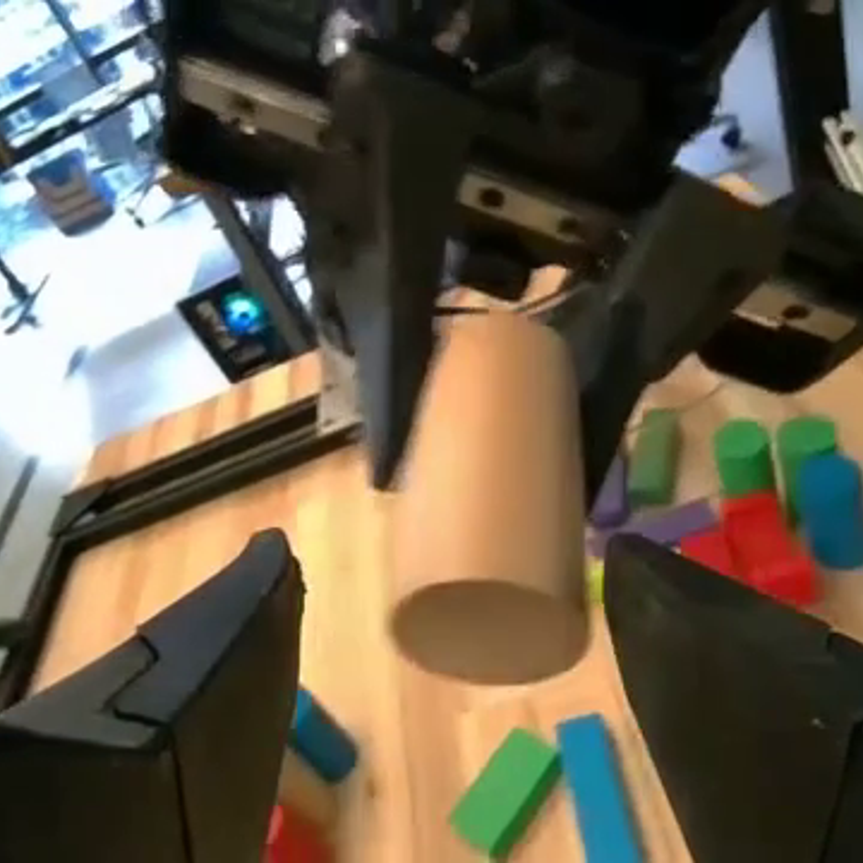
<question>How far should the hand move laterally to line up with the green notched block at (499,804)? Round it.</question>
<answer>Best guess: 5 centimeters right.</answer>
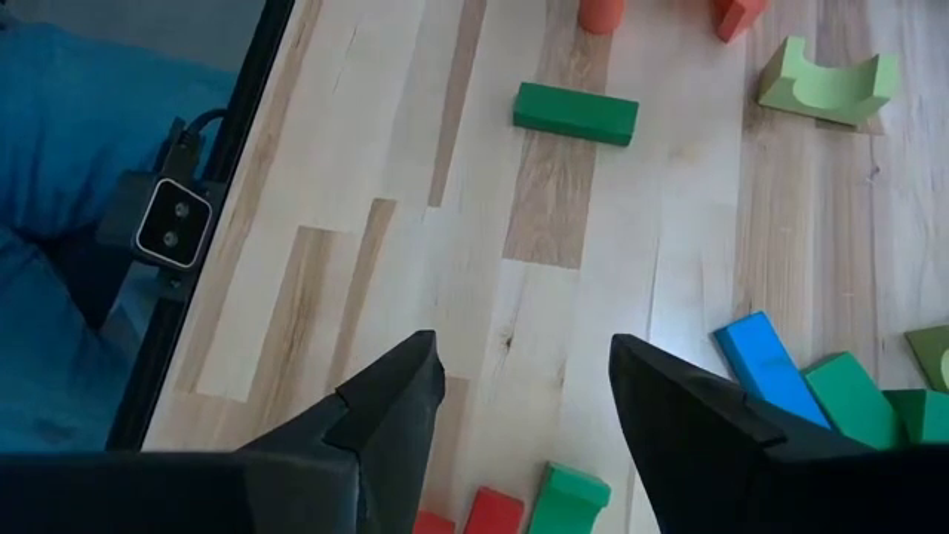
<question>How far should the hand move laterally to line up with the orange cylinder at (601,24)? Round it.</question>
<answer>Best guess: 7 centimeters right.</answer>
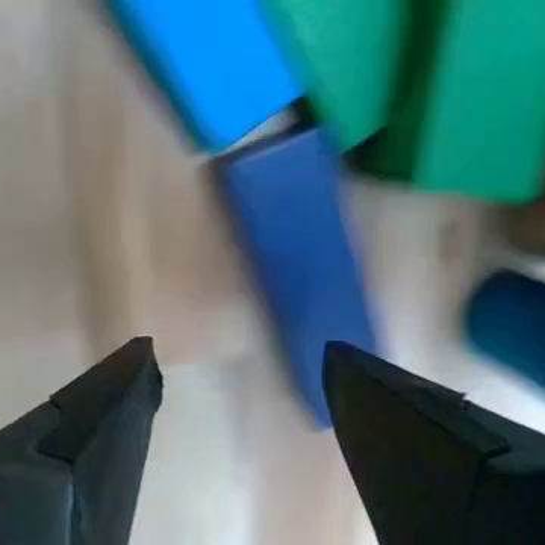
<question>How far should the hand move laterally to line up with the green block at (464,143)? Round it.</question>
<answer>Best guess: 4 centimeters right.</answer>
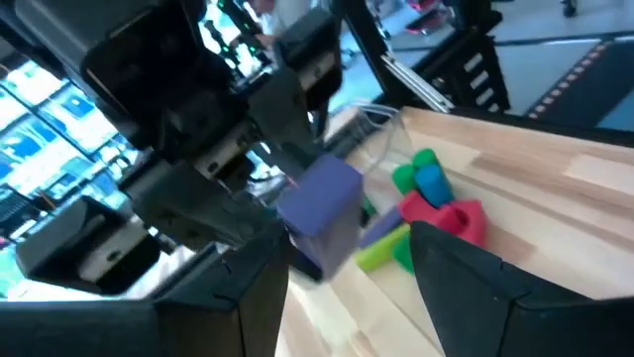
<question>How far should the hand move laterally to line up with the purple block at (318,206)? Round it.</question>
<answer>Best guess: 1 centimeter left.</answer>
